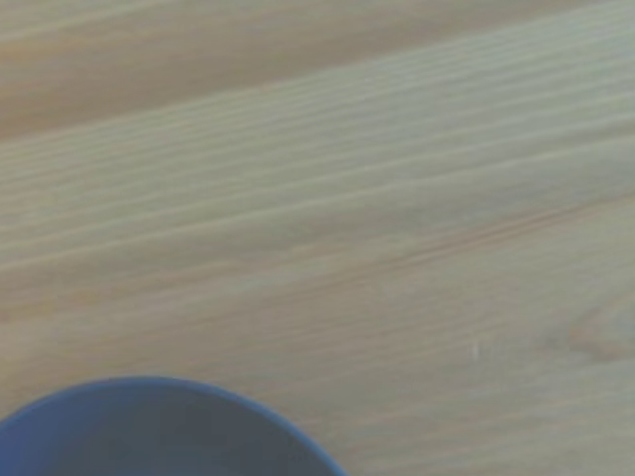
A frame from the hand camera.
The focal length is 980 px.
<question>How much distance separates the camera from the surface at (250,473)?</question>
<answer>27 cm</answer>
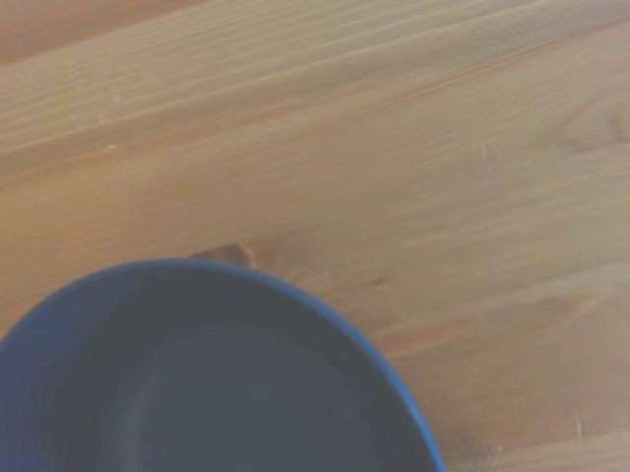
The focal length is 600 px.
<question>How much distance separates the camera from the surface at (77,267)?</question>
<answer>24 cm</answer>
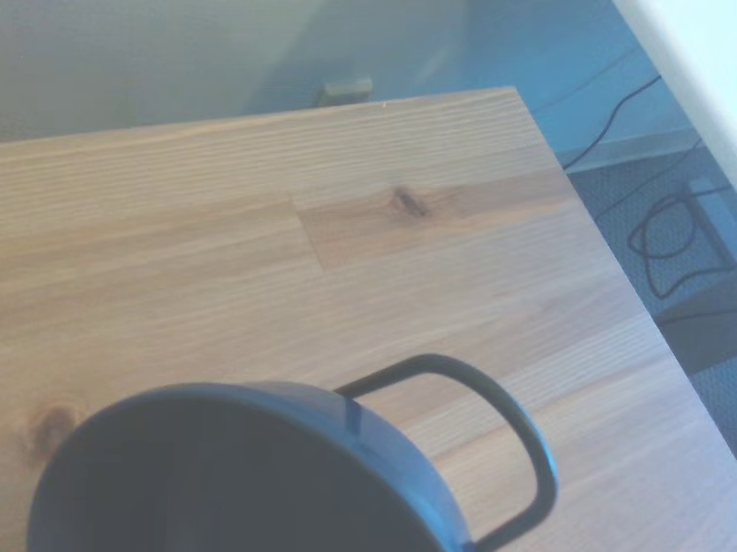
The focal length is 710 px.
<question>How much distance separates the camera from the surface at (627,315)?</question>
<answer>38 cm</answer>
